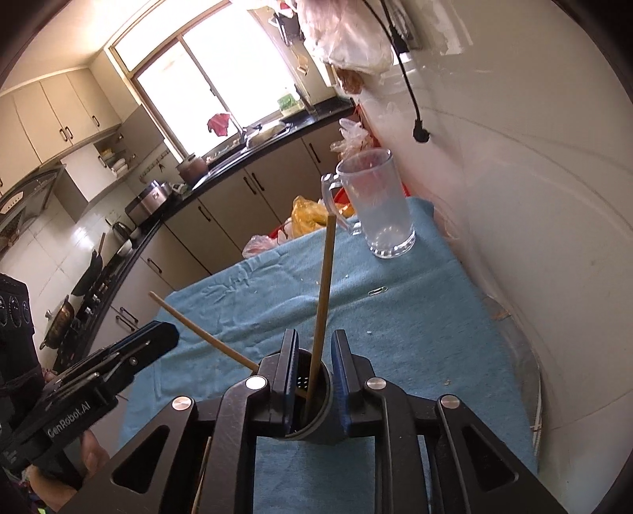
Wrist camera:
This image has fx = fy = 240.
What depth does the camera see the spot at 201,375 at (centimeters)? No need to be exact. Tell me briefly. From the viewpoint of this photo, the spot at 201,375 is 37cm away.
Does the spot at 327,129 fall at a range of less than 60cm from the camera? no
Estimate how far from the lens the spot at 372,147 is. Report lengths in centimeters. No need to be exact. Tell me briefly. The camera sees the spot at 372,147 at a depth of 100cm.
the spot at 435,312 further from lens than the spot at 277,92 no
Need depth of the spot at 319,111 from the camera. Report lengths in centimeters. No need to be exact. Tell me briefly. The estimated depth of the spot at 319,111 from the camera is 131cm.
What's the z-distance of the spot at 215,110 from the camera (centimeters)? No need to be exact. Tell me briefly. The distance between the lens and the spot at 215,110 is 150cm.
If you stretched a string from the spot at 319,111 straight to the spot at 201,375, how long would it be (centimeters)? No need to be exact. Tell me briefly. The actual distance between the spot at 319,111 and the spot at 201,375 is close to 156cm.
